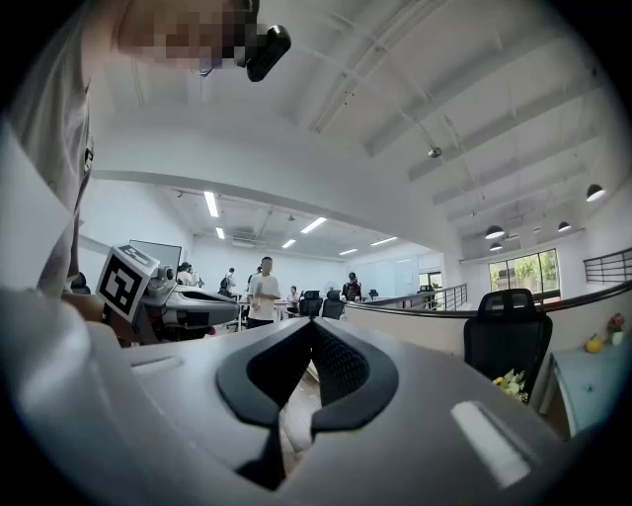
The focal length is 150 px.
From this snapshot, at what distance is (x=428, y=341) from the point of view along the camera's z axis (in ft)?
2.80

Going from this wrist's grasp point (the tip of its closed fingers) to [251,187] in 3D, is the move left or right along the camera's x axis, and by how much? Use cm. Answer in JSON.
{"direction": "left", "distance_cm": 65.9}

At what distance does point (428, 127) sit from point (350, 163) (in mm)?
1670

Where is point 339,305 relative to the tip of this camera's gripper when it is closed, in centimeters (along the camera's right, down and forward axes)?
(41.2, 89.4, 226.4)

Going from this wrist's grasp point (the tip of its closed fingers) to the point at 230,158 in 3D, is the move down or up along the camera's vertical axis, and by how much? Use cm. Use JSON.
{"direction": "up", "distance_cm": 104.5}

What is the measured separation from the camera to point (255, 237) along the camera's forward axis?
6424 mm

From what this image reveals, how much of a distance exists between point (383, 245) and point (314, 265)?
3.15 m

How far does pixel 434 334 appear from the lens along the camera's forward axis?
82.6 cm

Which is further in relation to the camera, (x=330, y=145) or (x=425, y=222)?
(x=425, y=222)

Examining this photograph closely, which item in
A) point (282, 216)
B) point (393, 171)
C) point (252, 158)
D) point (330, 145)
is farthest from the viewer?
point (282, 216)

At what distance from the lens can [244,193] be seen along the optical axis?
4.888 ft

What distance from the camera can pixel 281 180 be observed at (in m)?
1.61

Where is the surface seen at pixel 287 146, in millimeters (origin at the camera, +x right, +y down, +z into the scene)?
(-354, -1344, 1731)

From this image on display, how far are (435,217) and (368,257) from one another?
3.20m

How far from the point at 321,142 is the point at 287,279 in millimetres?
5157

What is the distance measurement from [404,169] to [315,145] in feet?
7.90

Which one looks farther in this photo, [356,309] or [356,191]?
[356,191]

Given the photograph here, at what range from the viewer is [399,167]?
2.96 meters

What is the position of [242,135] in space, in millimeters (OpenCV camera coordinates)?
(-884, -1382, 1467)

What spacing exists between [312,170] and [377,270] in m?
5.39

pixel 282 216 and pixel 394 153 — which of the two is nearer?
pixel 394 153

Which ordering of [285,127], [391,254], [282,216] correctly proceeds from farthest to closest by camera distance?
[391,254] → [282,216] → [285,127]

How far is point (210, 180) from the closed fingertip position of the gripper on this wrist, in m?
1.71

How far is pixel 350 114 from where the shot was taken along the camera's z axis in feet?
6.07

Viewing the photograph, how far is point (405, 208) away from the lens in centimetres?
286.3

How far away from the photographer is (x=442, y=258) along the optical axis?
420.2 centimetres

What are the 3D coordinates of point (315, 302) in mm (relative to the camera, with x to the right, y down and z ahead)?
(13, 1004, 2677)
